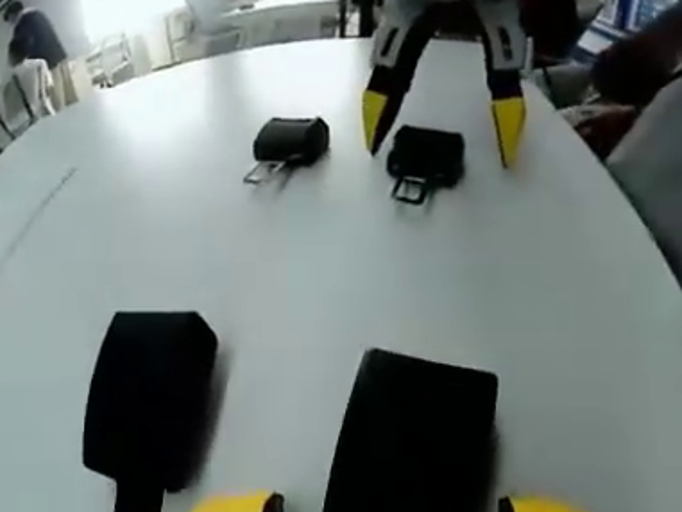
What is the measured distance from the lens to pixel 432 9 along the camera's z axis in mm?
231

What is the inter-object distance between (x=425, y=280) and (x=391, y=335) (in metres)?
0.038

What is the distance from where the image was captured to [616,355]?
142mm

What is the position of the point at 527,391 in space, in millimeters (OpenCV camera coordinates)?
(78, 55, 137)

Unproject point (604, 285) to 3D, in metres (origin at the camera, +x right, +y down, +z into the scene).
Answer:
(0.145, 0.011, 0.174)

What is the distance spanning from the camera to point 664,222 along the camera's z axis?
0.666ft

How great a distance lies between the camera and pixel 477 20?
231 mm

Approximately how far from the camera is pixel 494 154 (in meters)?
0.276

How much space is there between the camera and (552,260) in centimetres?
19.0

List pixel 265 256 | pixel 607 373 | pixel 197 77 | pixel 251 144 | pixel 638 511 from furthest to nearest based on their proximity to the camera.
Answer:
pixel 197 77 > pixel 251 144 > pixel 265 256 > pixel 607 373 > pixel 638 511

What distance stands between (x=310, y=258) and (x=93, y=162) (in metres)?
0.335

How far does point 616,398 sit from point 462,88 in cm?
36.8

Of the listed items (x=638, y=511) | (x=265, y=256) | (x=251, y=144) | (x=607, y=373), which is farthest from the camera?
(x=251, y=144)

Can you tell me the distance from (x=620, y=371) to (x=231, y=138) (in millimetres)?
343

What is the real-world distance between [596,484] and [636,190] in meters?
0.241

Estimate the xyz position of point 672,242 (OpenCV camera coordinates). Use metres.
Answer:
(0.232, -0.021, 0.195)

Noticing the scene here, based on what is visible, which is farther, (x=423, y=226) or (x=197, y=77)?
(x=197, y=77)

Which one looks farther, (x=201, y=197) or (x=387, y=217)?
(x=201, y=197)

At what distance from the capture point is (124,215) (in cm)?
26.4

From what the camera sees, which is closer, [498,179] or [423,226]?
[423,226]

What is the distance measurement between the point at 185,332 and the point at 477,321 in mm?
129

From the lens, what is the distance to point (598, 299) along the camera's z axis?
167 mm

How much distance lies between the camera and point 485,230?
0.210 metres
